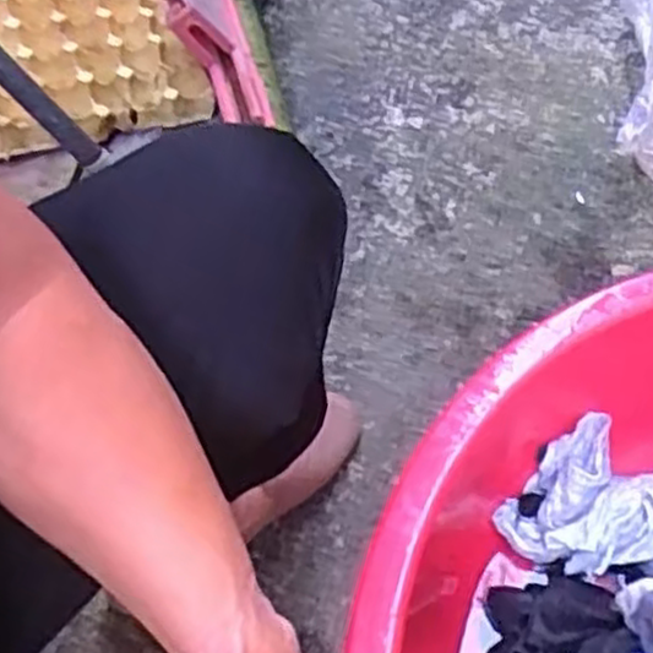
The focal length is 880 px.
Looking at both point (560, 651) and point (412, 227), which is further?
point (412, 227)

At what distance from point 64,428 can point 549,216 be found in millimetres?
680

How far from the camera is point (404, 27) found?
3.612ft

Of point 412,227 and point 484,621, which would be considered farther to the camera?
point 412,227

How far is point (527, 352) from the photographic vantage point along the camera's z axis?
655mm

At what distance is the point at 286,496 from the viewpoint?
30.92 inches

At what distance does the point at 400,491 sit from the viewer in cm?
61.2

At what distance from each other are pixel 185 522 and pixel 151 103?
28.72 inches

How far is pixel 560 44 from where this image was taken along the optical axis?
1.071 metres

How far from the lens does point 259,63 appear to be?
3.308 ft

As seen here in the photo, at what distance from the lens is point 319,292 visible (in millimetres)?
475

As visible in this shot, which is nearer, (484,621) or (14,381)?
(14,381)

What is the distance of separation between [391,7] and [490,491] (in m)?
0.673

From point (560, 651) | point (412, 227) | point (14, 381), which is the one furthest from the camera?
point (412, 227)

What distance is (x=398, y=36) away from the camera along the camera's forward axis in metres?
1.097

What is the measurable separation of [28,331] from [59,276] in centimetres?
2.6

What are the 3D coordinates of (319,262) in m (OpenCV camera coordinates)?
(-0.003, -0.034, 0.472)

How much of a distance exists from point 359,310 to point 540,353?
0.899ft

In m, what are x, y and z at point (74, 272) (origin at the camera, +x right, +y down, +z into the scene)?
(-0.103, -0.024, 0.391)

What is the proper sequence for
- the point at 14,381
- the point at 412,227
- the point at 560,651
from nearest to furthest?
the point at 14,381 < the point at 560,651 < the point at 412,227

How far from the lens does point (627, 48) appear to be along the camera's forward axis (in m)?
1.050

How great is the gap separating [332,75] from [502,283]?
0.353 meters

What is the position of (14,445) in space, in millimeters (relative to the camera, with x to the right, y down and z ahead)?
(-121, 46, 379)
